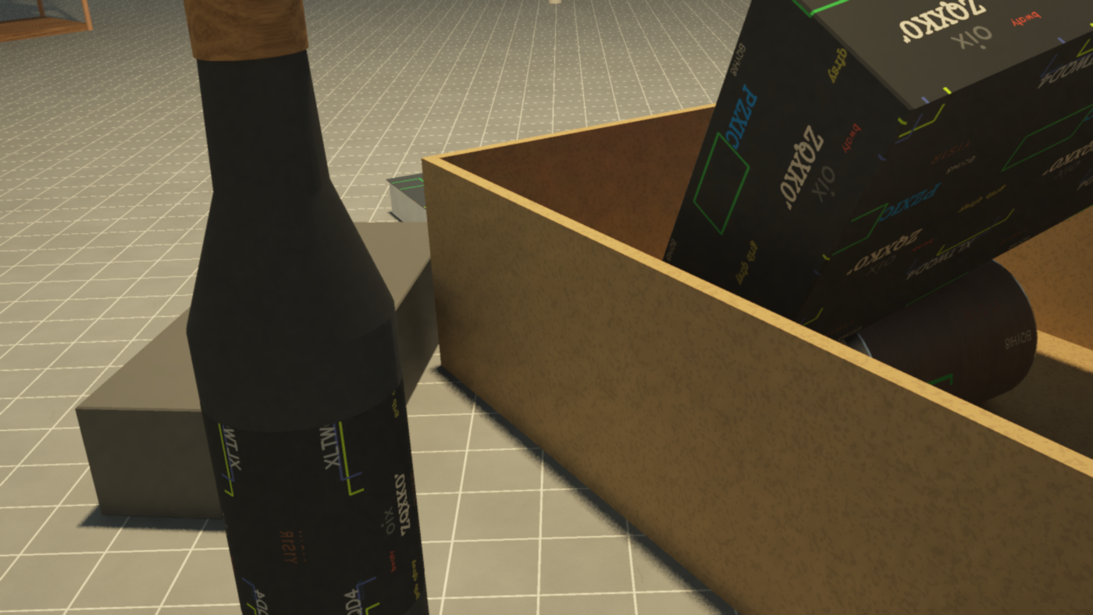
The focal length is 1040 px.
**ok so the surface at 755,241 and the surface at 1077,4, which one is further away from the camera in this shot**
surface at 755,241

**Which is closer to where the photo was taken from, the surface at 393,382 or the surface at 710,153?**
surface at 393,382

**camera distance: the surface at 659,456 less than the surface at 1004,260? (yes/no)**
Yes

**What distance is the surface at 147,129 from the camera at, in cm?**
119.9

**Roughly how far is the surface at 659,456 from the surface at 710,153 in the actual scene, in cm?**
11.8

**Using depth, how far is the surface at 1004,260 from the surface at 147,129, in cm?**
95.9

